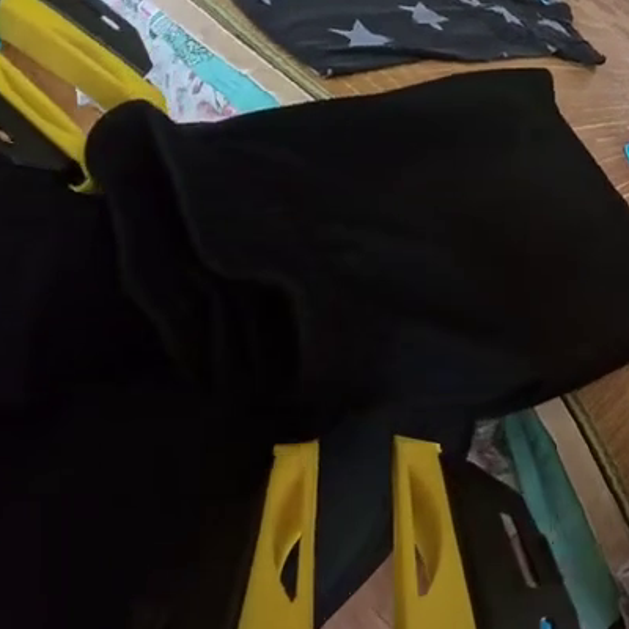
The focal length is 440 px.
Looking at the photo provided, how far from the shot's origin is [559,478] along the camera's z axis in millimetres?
238

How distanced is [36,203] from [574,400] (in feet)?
1.082

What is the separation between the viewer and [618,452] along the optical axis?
9.85 inches

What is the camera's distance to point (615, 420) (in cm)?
26.1

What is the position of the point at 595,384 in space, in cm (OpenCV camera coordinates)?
(19.6, 3.8, 27.0)

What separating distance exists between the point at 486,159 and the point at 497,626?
319 mm

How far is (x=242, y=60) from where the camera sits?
0.364 meters

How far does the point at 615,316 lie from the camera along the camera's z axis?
276 millimetres

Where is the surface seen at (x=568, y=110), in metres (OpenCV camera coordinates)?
(0.276, -0.254, 0.447)

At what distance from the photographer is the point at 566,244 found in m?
0.294

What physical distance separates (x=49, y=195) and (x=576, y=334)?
31.0cm

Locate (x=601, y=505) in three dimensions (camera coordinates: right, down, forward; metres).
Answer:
(0.190, 0.114, 0.231)

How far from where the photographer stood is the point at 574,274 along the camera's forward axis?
0.928 ft

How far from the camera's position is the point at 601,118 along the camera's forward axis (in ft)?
1.539

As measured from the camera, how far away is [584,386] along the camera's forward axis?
26.1 centimetres
